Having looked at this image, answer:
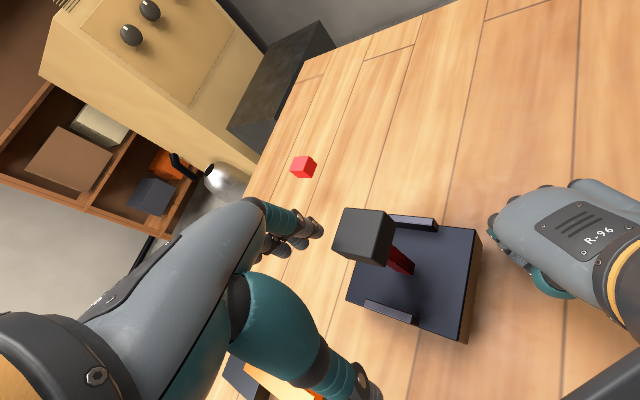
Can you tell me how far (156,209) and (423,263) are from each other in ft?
7.199

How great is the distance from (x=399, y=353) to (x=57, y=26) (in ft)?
4.648

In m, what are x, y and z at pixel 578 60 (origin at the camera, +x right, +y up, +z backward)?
(0.327, 0.176, -0.338)

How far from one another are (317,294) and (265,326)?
0.332m

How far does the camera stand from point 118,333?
6.5 centimetres

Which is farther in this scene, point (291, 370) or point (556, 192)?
point (556, 192)

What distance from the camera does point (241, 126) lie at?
1205 mm

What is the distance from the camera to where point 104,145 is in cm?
203.7

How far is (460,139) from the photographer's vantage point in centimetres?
38.4

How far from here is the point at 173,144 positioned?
1.701 metres

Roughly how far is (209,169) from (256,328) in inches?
72.01

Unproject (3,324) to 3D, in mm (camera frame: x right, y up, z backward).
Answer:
(-63, -25, -53)

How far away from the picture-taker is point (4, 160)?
169.4cm

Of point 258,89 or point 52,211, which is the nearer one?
point 258,89

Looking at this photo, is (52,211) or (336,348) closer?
(336,348)

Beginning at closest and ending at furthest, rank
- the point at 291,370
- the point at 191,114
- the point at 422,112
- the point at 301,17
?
the point at 291,370, the point at 422,112, the point at 191,114, the point at 301,17

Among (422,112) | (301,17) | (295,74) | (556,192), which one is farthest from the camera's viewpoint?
(301,17)

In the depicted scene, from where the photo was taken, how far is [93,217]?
247.7 cm

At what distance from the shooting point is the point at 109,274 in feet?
8.504

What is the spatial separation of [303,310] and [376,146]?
40.7 centimetres

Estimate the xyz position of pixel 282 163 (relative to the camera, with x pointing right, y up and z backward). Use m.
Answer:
(-0.087, 0.085, -0.620)

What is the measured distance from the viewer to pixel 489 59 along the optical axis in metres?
0.417

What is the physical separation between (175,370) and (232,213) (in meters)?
0.065
